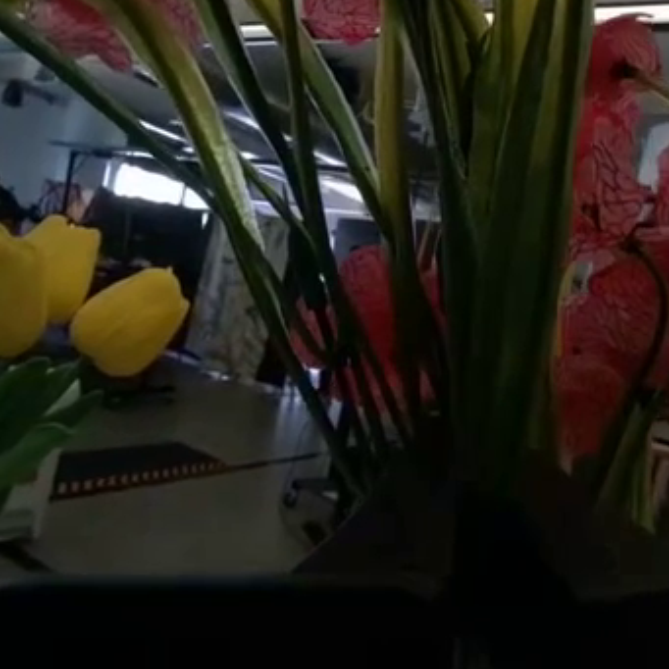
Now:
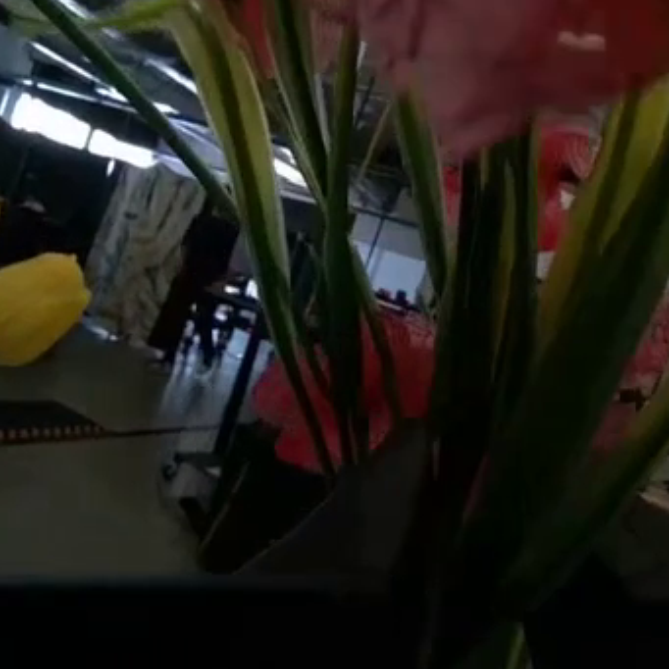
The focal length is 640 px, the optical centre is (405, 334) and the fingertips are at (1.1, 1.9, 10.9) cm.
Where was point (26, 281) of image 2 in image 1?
[129, 294]
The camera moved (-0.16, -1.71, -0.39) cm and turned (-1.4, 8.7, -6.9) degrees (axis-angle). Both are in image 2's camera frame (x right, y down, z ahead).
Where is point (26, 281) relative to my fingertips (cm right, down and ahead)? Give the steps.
Same point in image 1: (129, 294)
Lens distortion: small
With the camera's turn undone = (129, 294) rotated by (1.4, -8.7, 6.9) degrees = (13, 232)
Disparity in y = 232 - 281 = -49 px
Pixels from centre = 232 - 334 = -102 px
Depth = (focal length * move down - pixels from centre * move ahead) / disparity = (640 * (-1.71) - (-102) * (-0.39)) / (-49) = (-1094.4 - 39.78) / (-49) = -1134.18 / (-49) = 23.1 cm
Right of the camera = (x - centre x) * depth / focal length = (26 - 405) * 23.1 / 640 = -13.7 cm
Down from the camera = (y - centre y) * depth / focal length = (281 - 334) * 23.1 / 640 = -1.9 cm
Offset = (right, down, depth) - fingertips = (-13.7, -1.9, 23.1) - (1.1, 1.9, 10.9) = (-14.8, -3.8, 12.2) cm
Between the fingers? no
